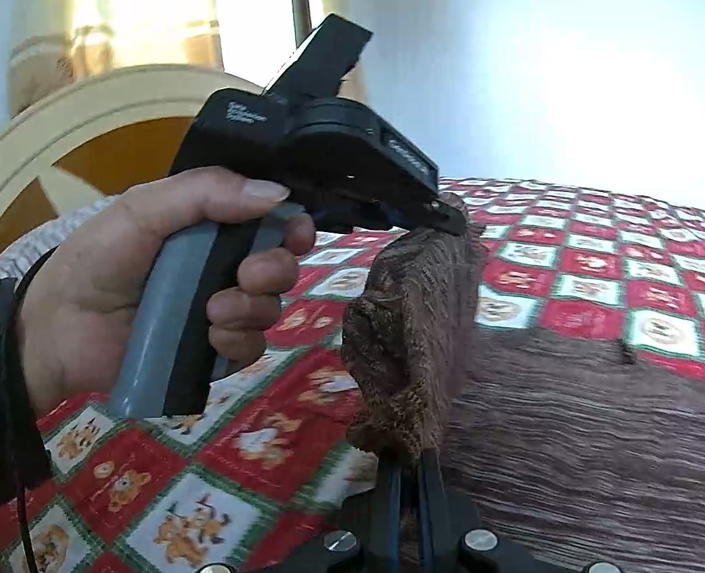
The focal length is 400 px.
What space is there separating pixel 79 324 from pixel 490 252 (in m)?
0.54

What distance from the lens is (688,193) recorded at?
1.46 metres

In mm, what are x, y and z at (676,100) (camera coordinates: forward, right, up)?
(1342, 1501, 1015)

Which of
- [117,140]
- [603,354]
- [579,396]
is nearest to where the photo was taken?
[579,396]

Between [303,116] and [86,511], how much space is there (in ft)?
0.96

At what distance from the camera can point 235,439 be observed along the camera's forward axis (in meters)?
0.28

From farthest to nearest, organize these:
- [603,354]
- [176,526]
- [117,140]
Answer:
[117,140] > [603,354] > [176,526]

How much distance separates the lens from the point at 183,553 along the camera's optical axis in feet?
0.60

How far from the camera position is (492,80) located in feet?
6.00

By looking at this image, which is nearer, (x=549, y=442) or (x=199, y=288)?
(x=199, y=288)

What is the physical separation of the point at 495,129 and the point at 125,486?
214.6cm

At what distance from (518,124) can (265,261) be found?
2072 mm

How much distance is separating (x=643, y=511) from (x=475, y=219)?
0.66m

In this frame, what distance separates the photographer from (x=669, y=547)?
0.12 m

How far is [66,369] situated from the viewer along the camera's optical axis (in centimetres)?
13.8

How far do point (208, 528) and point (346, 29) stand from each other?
0.29 meters

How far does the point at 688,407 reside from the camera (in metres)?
0.21

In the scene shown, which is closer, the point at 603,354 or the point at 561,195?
the point at 603,354

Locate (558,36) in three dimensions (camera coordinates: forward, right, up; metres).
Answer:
(1.555, 0.955, 1.323)

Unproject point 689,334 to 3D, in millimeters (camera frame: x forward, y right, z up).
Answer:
(302, 339, -33)

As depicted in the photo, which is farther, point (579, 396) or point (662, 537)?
point (579, 396)

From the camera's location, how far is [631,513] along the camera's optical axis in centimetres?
15.3

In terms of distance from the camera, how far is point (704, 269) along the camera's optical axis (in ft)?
1.47
